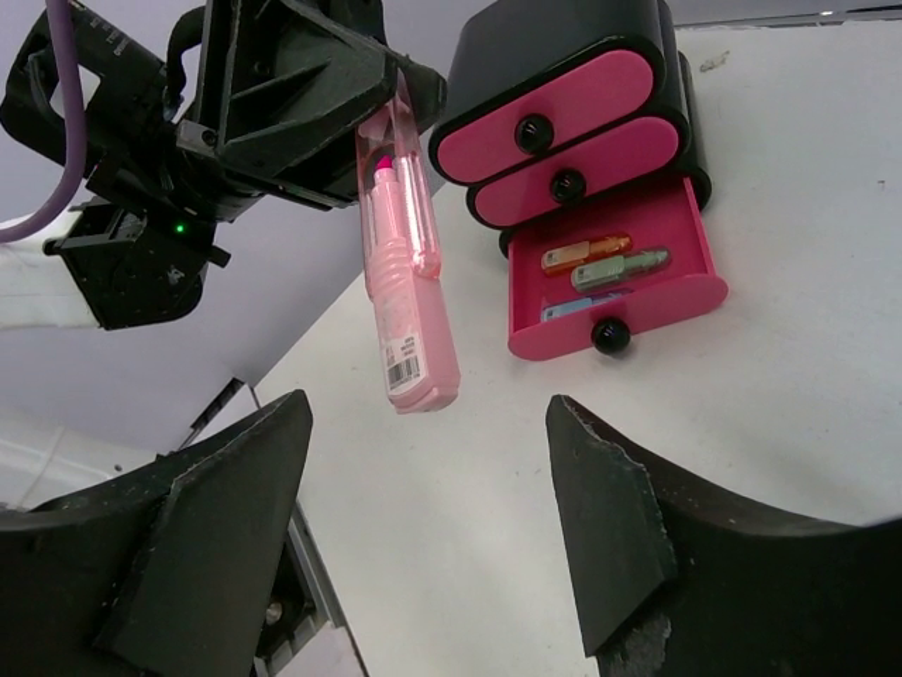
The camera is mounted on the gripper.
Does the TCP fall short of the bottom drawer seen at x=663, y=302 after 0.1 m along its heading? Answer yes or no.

yes

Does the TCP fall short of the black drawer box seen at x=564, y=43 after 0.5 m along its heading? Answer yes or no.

no

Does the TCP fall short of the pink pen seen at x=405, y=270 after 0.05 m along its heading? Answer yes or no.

no

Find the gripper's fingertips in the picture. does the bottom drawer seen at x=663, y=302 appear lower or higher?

higher

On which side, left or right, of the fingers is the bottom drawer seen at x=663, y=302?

right

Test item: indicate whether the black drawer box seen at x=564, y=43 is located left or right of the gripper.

right

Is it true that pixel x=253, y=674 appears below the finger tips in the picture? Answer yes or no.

yes

